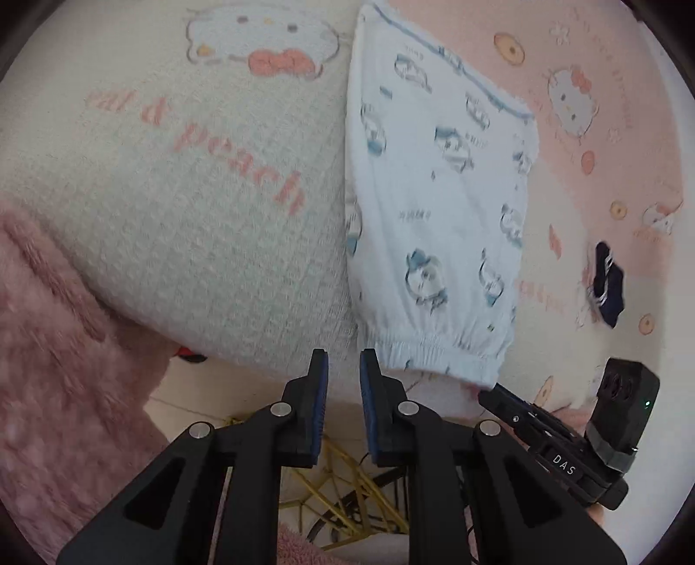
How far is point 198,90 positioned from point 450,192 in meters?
0.230

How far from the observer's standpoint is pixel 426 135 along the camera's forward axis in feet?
0.713

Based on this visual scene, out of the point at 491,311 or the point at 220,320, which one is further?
the point at 491,311

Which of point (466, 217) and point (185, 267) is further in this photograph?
point (466, 217)

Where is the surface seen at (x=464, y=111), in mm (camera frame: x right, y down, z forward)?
(147, -215, 248)

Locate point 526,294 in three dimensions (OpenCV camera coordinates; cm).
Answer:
(23.9, 0.7, 28.9)

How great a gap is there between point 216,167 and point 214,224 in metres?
0.039

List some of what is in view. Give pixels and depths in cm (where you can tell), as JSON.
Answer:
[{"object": "Hello Kitty blanket", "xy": [183, 183], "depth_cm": 13.7}, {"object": "dark sock", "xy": [608, 283]}, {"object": "pink fluffy sleeve", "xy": [57, 348]}]

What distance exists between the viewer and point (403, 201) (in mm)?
197

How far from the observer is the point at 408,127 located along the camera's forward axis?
208 mm

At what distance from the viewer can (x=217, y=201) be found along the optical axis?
14.7 centimetres

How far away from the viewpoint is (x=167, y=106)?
0.417 ft

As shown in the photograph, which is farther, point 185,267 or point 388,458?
point 185,267

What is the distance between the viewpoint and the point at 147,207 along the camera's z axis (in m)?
0.127

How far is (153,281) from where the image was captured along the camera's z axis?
13.0cm

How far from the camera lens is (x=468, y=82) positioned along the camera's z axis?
0.259m

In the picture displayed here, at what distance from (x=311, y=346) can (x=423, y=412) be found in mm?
107

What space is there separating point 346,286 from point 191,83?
0.199m
